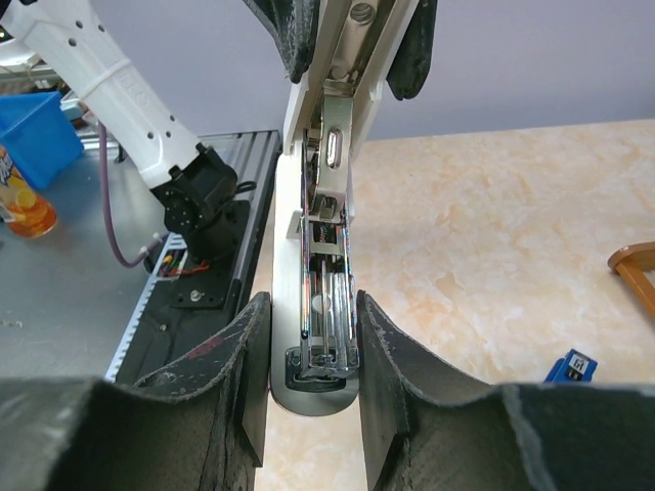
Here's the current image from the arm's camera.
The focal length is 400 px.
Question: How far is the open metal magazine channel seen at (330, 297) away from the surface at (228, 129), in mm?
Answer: 714 mm.

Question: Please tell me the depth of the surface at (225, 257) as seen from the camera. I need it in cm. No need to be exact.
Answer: 54 cm.

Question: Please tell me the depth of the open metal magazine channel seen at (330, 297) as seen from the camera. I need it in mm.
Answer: 135 mm.

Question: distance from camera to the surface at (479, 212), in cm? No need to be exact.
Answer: 56 cm.

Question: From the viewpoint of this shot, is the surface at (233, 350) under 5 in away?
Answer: Yes.

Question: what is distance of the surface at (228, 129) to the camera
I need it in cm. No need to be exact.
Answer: 78 cm.

